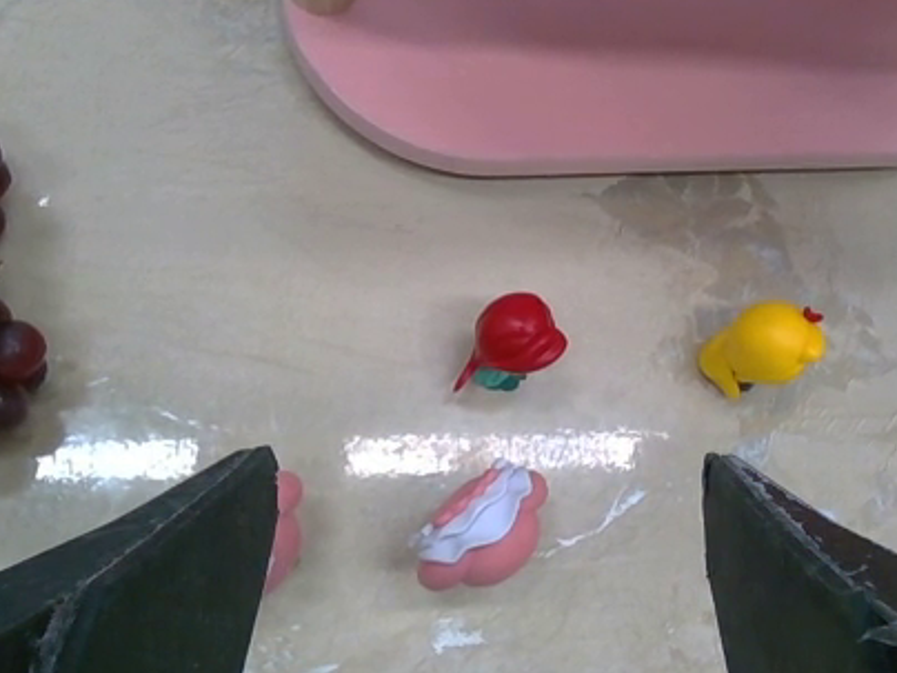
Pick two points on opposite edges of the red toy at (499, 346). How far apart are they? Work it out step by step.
True span ≈ 2.9 cm
Edge pixels: (480, 317), (521, 378)
Span in pixels = √((521 − 480)² + (378 − 317)²) = 73 px
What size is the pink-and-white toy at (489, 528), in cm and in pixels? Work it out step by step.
True span ≈ 5.7 cm
Edge pixels: (431, 587), (541, 477)
Span in pixels = √((541 − 431)² + (587 − 477)²) = 156 px
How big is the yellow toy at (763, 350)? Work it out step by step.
True span ≈ 5.6 cm
Edge pixels: (717, 387), (811, 312)
Span in pixels = √((811 − 717)² + (387 − 312)²) = 120 px
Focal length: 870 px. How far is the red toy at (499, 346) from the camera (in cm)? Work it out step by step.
Depth = focal length × true span / span in pixels = 870 × 2.9 / 73 = 34.6 cm
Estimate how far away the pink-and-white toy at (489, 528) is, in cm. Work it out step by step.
Depth = focal length × true span / span in pixels = 870 × 5.7 / 156 = 31.8 cm
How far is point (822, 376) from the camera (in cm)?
42.7
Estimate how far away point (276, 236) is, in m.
0.380
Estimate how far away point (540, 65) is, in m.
0.407
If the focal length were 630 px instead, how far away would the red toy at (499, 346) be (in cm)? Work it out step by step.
Depth = focal length × true span / span in pixels = 630 × 2.9 / 73 = 25.0 cm
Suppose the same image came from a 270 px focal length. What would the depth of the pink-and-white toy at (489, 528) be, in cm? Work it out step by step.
Depth = focal length × true span / span in pixels = 270 × 5.7 / 156 = 9.9 cm
